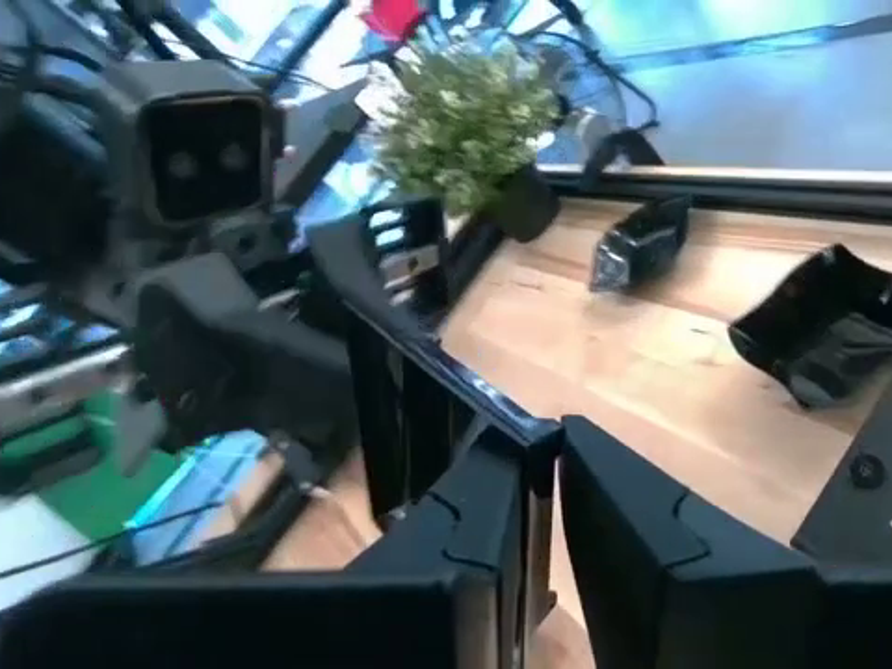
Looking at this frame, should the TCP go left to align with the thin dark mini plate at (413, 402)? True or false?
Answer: True
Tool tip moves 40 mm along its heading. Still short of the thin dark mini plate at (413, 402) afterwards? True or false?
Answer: False
